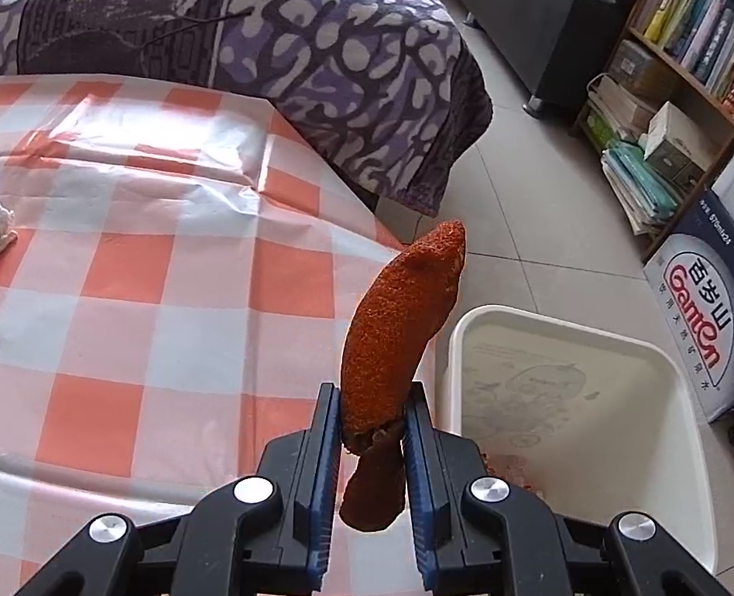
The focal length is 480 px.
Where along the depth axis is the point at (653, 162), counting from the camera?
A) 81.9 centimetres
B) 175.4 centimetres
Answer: A
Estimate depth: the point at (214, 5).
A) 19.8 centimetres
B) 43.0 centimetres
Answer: B
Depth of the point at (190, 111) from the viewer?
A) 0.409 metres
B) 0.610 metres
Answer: A
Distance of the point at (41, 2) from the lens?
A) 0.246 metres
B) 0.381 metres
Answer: B
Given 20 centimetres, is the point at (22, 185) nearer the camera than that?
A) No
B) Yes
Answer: A
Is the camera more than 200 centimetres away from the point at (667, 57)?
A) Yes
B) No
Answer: B
